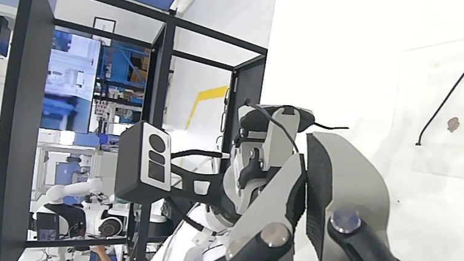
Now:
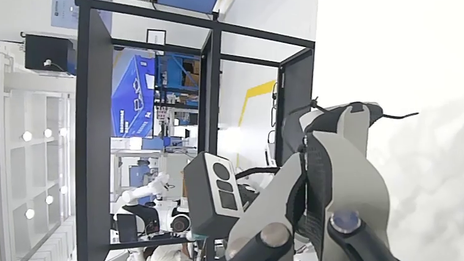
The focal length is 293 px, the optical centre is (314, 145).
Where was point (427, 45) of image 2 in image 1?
[365, 58]
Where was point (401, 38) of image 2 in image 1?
[344, 49]
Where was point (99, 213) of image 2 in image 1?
[18, 210]
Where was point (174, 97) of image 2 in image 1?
[117, 92]
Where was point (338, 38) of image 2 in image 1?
[289, 43]
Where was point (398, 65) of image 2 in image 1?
[339, 73]
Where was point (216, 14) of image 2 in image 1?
[173, 12]
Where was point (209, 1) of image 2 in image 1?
out of view
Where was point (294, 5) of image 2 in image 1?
[256, 13]
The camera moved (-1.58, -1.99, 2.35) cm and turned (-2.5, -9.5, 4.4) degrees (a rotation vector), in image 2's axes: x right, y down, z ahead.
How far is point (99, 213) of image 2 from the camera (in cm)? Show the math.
Match in image 1: (18, 210)
Lens distortion: too large to triangulate
Depth by eye ≈ 85.4 cm
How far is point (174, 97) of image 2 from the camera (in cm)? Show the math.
Match in image 1: (117, 92)
Lens distortion: too large to triangulate
Depth by eye ≈ 420.2 cm
